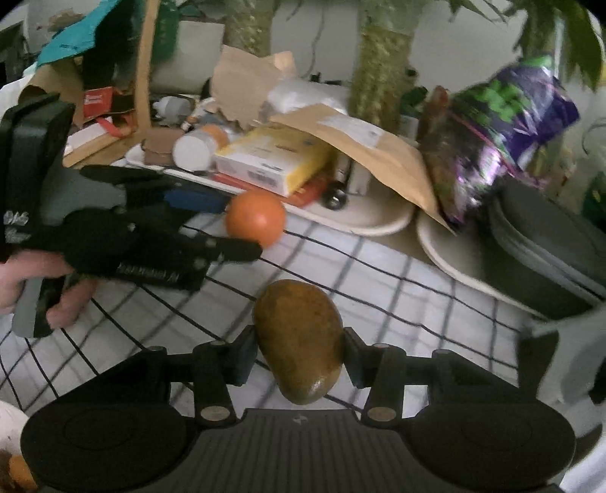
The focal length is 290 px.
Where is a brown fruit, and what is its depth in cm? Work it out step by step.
Pixel: (297, 321)
Edges: (264, 356), (340, 319)
Size in the image = √((340 − 264)² + (356 − 319)²) = 85 px
Physical size ≈ 3.8 cm
Depth = focal length × physical size ÷ size in the image = 290 × 3.8 ÷ 85 = 13.0 cm
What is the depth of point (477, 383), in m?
0.07
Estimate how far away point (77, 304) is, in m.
0.15
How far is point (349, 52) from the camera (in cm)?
68.8
